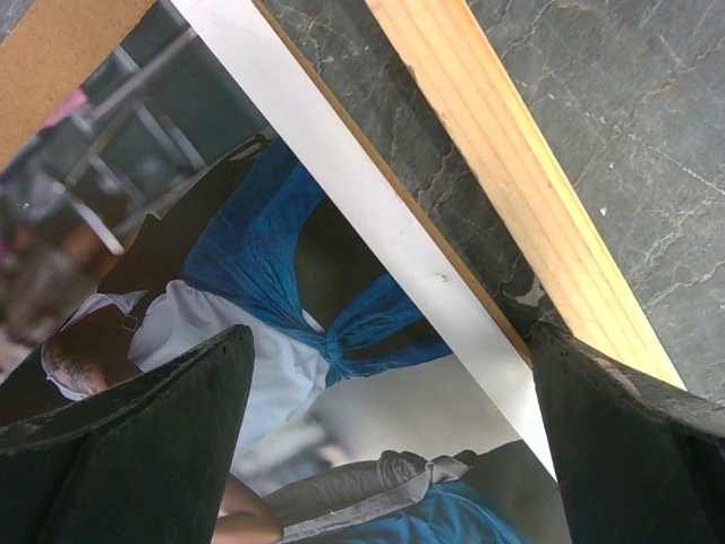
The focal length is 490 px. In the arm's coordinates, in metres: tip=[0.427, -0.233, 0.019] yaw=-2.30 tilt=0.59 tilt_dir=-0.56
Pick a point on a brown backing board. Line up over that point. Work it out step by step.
Brown backing board: at (10, 125)
Where the gripper would land: (390, 334)
Gap right in the image ≈ -0.103 m
Gap up in the image ≈ 0.062 m
Image right, in the arm's axes = (cos(yaw), sin(yaw)) = (cos(-2.30), sin(-2.30)) = (-0.666, -0.746)
Image up, in the arm's axes = (-sin(yaw), cos(yaw)) = (0.746, -0.666)
Move = gap right × image right + gap up × image up = -0.103 × (-0.666, -0.746) + 0.062 × (0.746, -0.666) = (0.115, 0.036) m
Target = tip + move = (0.427, -0.233) + (0.115, 0.036) = (0.542, -0.197) m
Distance to move = √(0.115² + 0.036²) = 0.121 m
Lined up already (within 0.02 m)? 0.121 ≥ 0.02, so no
